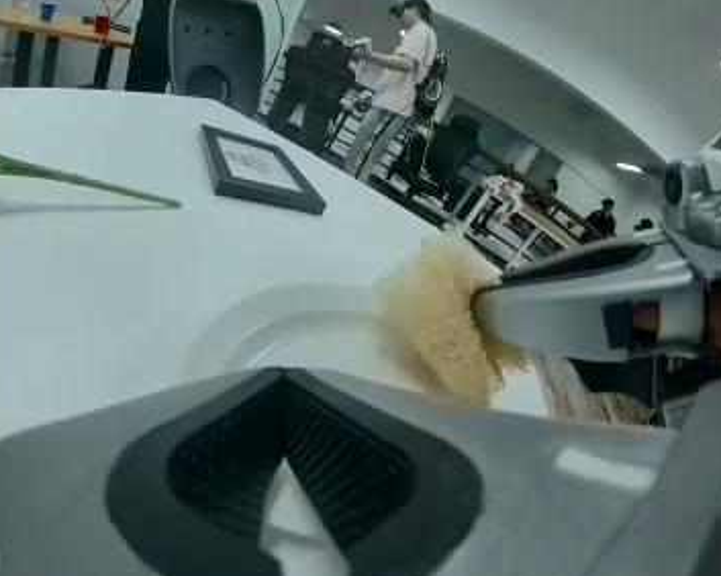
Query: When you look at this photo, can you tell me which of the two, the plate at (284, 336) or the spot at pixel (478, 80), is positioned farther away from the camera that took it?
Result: The spot at pixel (478, 80) is the farther one.
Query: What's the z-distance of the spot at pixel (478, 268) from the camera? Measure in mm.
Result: 166 mm from the camera.
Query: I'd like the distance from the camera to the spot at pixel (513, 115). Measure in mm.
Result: Its depth is about 3083 mm.
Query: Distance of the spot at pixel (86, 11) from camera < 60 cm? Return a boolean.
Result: false
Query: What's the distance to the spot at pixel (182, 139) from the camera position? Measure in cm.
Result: 26.3 cm.
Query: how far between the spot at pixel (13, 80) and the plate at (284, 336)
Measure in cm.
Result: I'd say 160.1 cm.
